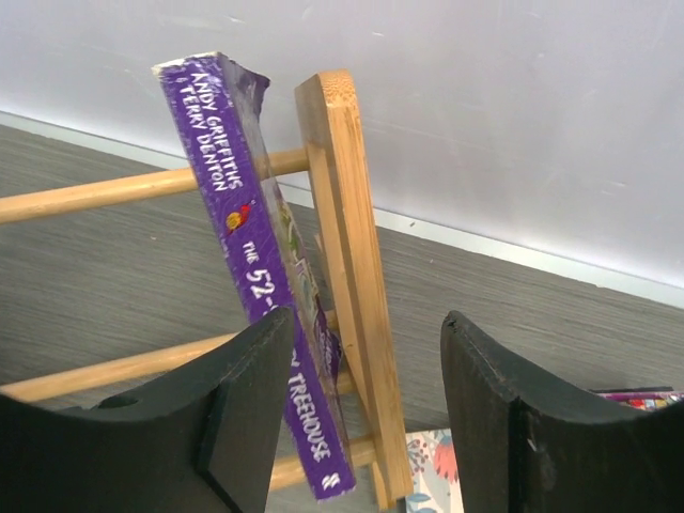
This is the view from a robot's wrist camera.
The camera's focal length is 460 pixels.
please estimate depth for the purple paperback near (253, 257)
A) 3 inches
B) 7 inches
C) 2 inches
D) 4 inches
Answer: B
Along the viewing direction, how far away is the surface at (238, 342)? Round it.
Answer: 4 inches
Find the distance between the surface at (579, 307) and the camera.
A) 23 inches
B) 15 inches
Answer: B
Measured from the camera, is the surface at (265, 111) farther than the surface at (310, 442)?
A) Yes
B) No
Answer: A
